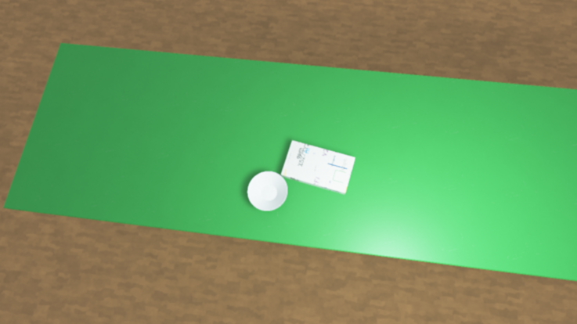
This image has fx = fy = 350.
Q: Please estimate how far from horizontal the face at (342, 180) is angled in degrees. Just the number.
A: 0
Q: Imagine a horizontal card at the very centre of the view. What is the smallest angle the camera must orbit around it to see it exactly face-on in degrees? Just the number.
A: 17
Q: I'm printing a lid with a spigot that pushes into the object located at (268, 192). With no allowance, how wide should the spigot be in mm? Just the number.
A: 107
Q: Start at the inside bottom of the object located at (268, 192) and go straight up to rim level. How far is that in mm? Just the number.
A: 26
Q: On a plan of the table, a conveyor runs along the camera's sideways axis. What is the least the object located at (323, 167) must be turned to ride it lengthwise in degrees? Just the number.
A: 18
